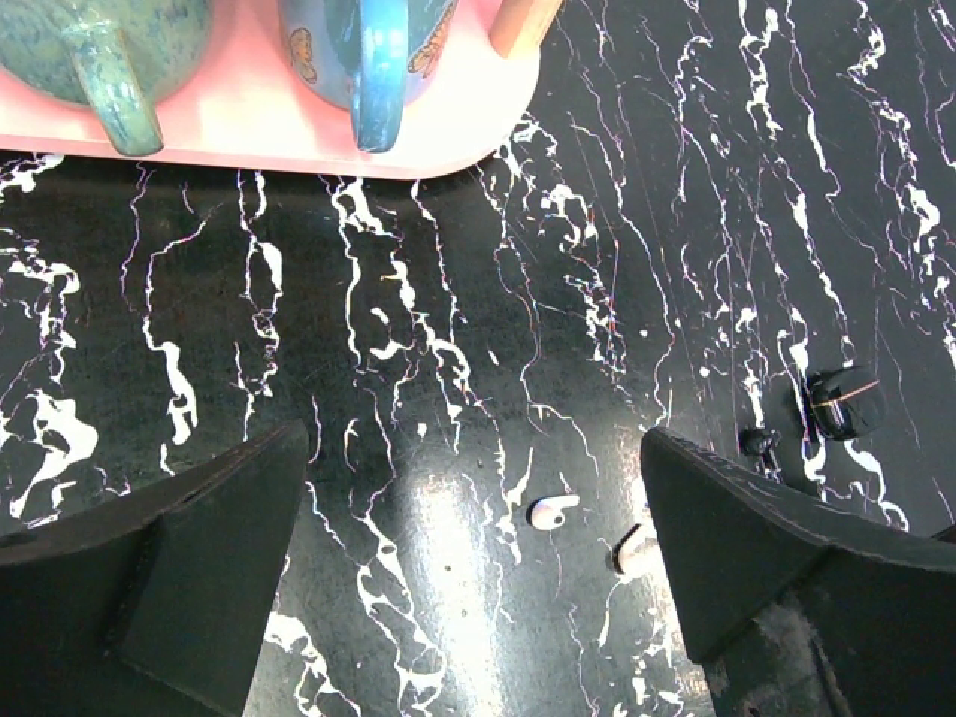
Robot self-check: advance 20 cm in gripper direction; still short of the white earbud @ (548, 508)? no
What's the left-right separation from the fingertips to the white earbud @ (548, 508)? It comes to 4.0 cm to the right.
